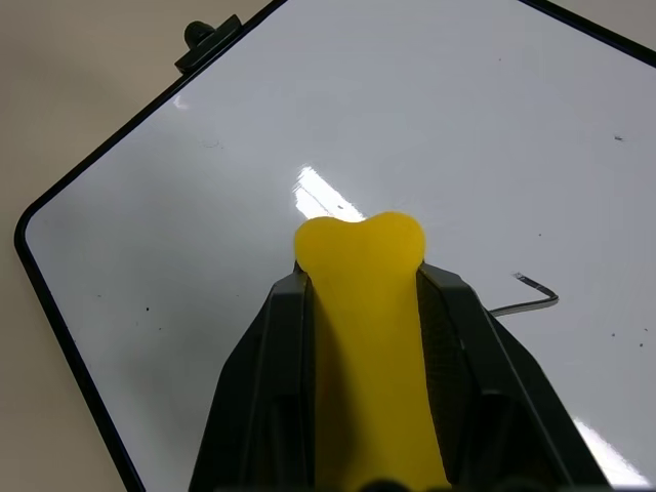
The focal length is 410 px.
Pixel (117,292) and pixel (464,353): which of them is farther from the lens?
pixel (117,292)
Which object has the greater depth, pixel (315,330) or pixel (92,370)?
pixel (92,370)
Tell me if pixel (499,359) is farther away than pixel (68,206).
no
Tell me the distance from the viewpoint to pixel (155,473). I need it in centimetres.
11.6 centimeters
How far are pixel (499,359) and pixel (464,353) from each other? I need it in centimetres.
0.6 centimeters
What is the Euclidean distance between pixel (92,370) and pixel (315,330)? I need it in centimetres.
8.6 centimeters
